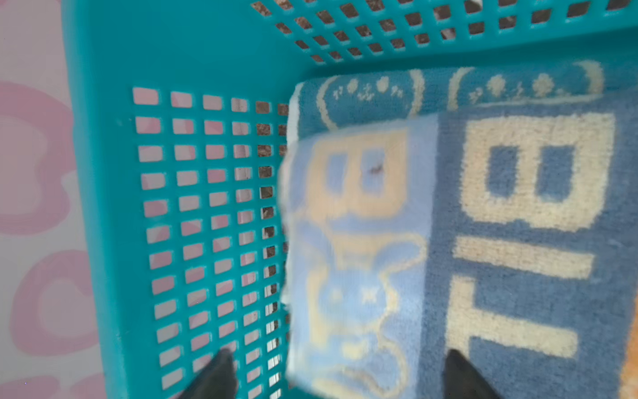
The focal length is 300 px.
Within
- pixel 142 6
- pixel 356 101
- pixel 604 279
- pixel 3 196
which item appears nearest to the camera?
pixel 604 279

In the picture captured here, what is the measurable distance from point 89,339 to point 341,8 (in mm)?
225

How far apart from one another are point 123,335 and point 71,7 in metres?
0.114

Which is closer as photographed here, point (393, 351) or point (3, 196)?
point (393, 351)

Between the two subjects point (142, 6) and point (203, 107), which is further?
point (203, 107)

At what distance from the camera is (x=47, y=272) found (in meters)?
0.178

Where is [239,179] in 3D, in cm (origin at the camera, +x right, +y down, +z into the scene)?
(-4.0, -1.0, 15.7)

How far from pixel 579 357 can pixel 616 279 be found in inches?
1.09

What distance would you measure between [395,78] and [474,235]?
7.0cm

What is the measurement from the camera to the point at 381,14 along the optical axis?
0.362 feet

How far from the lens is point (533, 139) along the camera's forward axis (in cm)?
9.3

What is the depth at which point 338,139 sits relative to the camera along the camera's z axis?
128mm

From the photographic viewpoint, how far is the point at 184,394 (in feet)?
0.252

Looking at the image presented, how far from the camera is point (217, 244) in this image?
0.153m

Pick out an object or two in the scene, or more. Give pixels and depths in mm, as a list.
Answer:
- striped towel (546,229): 95 mm
- blue towel (382,88): 133 mm

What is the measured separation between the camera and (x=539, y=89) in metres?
0.104

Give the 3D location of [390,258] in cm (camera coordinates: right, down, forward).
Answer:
(3.0, 2.3, 12.4)

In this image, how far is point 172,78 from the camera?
129 millimetres
